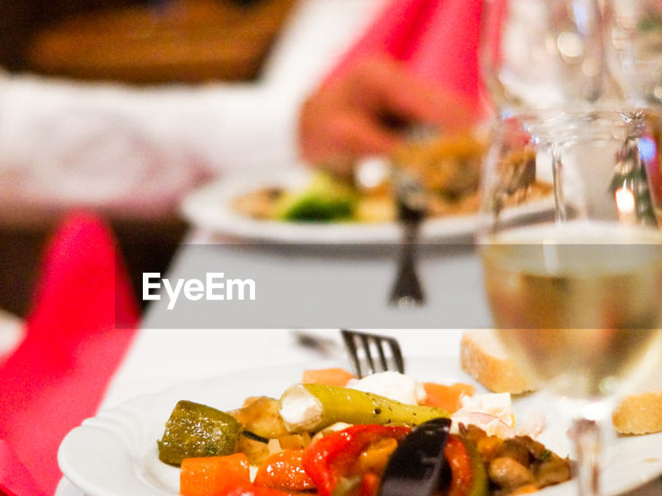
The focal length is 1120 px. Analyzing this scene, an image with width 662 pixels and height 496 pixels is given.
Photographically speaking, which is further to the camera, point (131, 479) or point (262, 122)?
point (262, 122)

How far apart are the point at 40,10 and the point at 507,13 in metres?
3.52

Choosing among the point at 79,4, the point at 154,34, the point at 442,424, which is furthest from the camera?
the point at 79,4

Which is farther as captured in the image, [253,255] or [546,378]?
[253,255]

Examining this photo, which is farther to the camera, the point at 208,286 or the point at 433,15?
the point at 433,15

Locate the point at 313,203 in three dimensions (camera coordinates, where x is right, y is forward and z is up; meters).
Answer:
(-0.02, 1.13, 0.05)

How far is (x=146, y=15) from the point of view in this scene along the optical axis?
3.70 metres

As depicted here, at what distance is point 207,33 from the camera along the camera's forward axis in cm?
310

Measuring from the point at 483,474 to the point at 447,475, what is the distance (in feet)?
0.05

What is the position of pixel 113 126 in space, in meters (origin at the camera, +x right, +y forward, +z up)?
(-0.33, 1.69, 0.18)

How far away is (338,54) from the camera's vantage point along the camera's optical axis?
231 cm

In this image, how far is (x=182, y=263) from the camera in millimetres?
1043

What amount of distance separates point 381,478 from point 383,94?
43.9 inches

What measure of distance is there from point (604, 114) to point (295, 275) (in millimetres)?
571

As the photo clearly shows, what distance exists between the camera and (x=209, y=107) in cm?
177

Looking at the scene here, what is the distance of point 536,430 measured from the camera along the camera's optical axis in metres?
0.52

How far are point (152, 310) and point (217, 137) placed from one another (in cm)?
91

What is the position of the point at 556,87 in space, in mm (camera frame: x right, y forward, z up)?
(246, 1241, 175)

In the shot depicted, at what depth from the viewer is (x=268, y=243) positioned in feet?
3.61

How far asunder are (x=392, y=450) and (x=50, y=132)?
128 centimetres

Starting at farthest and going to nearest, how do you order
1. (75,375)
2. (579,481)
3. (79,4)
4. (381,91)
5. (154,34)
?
1. (79,4)
2. (154,34)
3. (381,91)
4. (75,375)
5. (579,481)

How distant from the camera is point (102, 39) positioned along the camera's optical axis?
10.0 feet

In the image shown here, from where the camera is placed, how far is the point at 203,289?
3.13 ft
